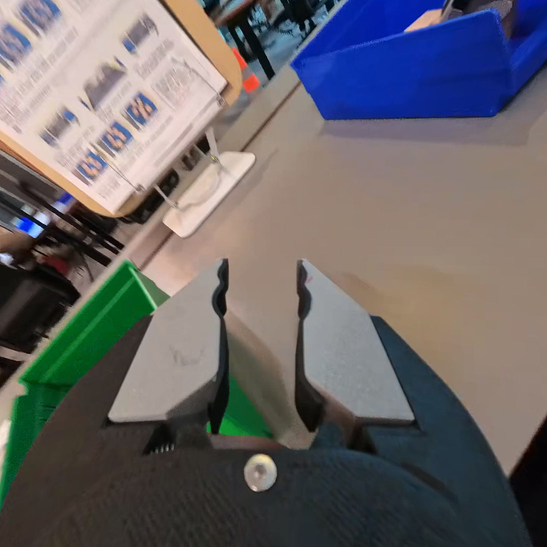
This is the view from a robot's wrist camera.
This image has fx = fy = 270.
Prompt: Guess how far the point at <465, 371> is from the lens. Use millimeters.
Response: 189 mm

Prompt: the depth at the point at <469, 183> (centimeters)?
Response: 26.9 cm

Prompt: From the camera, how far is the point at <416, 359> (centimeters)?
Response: 7.8 cm

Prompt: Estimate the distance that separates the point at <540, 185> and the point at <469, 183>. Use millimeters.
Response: 50 mm

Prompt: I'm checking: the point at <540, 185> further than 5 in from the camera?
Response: yes

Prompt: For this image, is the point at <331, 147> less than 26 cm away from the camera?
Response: no

